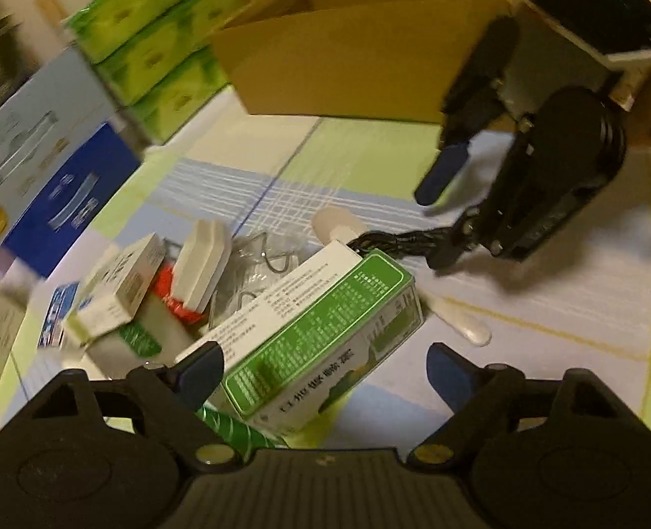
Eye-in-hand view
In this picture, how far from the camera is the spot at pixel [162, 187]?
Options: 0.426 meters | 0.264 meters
0.426 meters
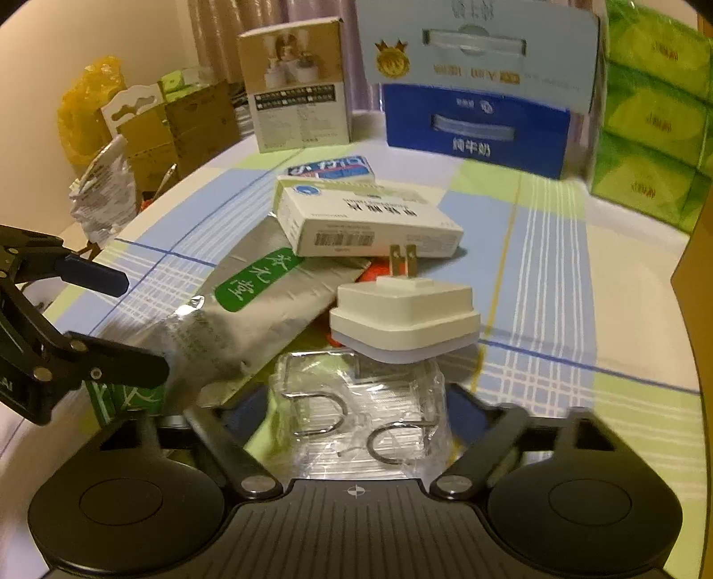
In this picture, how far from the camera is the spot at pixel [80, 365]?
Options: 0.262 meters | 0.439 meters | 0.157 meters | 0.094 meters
0.094 meters
